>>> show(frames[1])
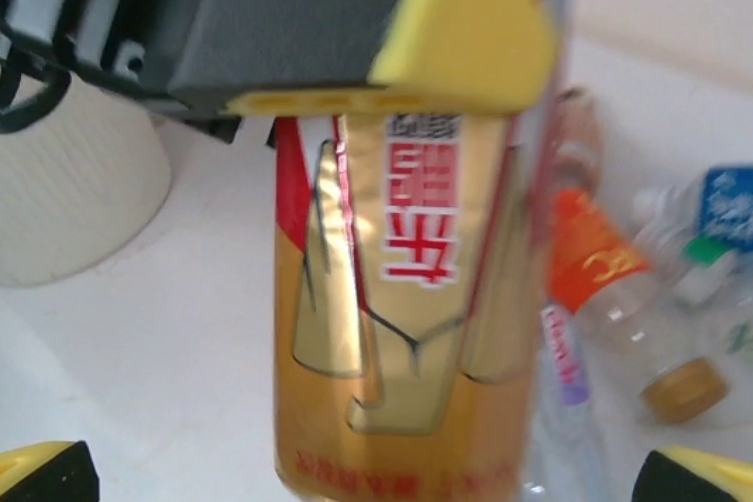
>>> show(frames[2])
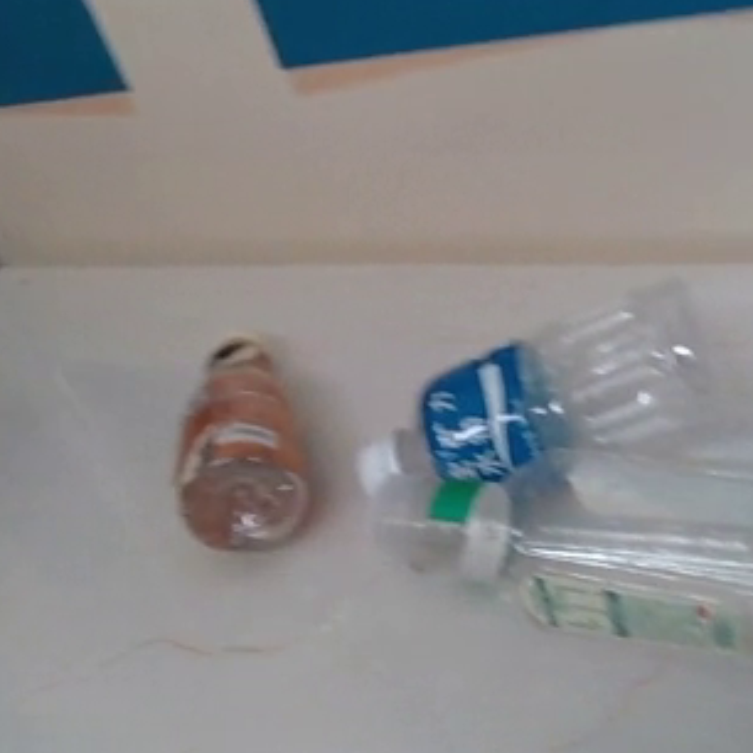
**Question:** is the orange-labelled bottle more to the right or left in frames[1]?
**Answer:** Right.

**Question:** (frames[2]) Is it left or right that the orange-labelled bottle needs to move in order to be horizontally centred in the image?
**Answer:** Right.

